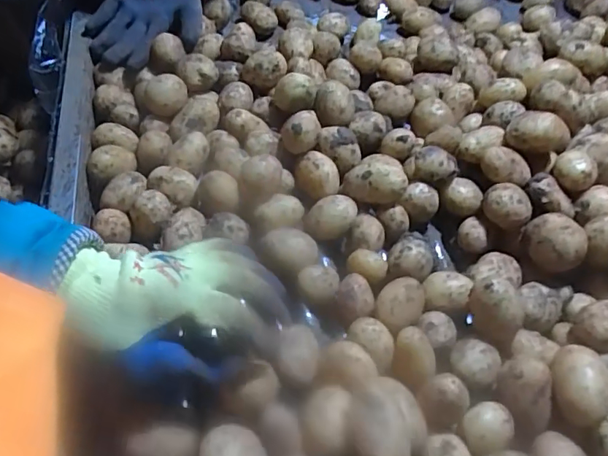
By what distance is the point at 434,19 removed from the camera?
0.752 metres

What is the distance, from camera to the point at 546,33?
0.725 m

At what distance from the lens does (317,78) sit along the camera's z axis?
0.625 metres

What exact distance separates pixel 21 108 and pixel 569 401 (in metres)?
0.757

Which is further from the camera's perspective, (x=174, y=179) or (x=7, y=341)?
(x=174, y=179)

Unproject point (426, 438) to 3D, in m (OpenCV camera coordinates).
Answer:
(0.095, 0.166, 0.407)

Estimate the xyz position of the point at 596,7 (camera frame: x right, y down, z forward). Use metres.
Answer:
(0.466, -0.355, 0.832)

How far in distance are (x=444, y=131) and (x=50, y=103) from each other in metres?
0.465

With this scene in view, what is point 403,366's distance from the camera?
0.434 meters

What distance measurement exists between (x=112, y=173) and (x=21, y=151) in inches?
9.03

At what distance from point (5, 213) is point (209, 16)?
1.540 feet

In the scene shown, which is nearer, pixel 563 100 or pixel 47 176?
pixel 47 176

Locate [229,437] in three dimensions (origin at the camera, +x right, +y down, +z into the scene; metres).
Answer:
(-0.057, 0.157, 0.372)

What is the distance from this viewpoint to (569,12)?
0.859 m

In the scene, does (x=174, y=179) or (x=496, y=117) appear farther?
(x=496, y=117)

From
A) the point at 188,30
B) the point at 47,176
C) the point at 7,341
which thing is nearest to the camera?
the point at 7,341

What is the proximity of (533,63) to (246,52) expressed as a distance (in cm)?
37.1

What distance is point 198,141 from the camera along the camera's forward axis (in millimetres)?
528

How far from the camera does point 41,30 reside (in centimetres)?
60.6

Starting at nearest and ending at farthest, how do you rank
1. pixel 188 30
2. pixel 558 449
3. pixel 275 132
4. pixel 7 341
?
pixel 7 341, pixel 558 449, pixel 275 132, pixel 188 30

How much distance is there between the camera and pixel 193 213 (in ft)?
1.606

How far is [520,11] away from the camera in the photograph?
867 millimetres

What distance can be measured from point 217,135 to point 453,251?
295 millimetres
